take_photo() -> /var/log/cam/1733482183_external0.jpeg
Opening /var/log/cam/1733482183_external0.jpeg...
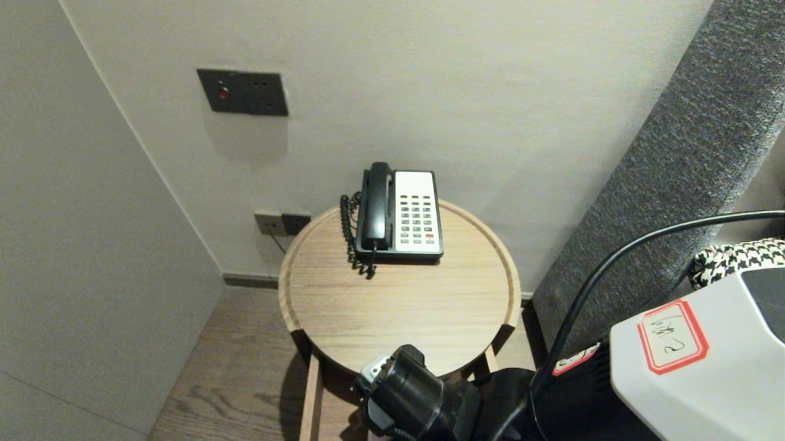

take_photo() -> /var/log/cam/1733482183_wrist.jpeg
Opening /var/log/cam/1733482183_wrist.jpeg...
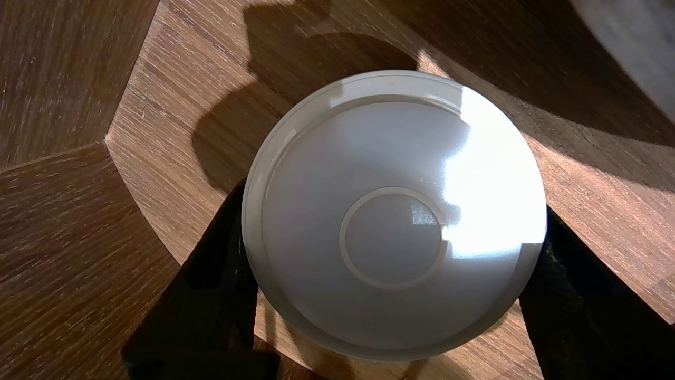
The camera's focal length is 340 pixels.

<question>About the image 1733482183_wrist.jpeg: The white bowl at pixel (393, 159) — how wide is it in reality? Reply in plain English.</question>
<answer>The white bowl at pixel (393, 159): about 0.068 meters.</answer>
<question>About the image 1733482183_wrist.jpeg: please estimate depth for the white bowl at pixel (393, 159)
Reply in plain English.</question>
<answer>That's 0.072 meters.</answer>
